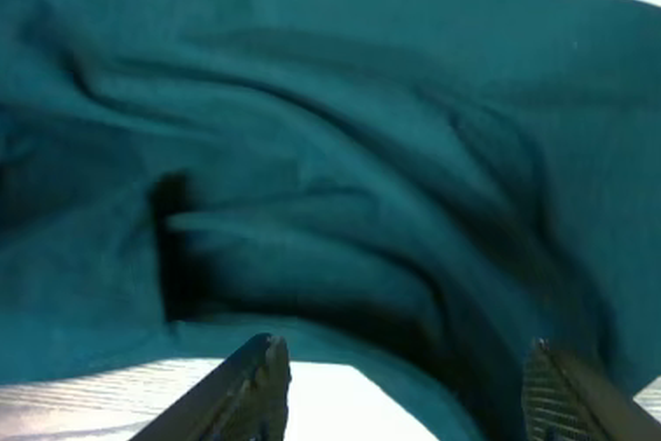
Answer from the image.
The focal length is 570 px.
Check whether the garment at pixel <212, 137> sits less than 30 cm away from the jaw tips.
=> Yes
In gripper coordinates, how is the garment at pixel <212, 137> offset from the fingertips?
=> 10.0 cm to the left, 4.0 cm down and 19.6 cm forward
